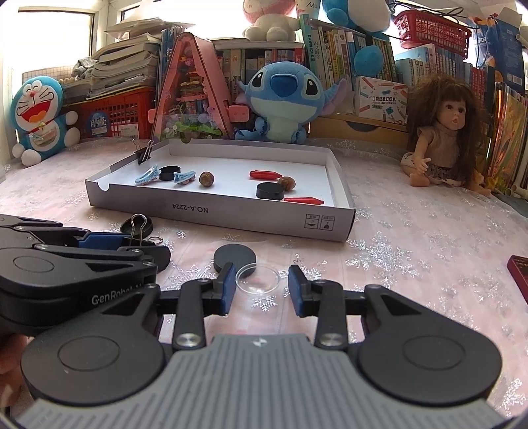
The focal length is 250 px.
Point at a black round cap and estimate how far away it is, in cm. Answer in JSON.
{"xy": [266, 189], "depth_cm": 28.5}
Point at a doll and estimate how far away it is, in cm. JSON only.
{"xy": [444, 122], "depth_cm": 35.0}
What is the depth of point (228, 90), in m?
0.49
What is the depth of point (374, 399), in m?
0.04
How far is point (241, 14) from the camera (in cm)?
54.8
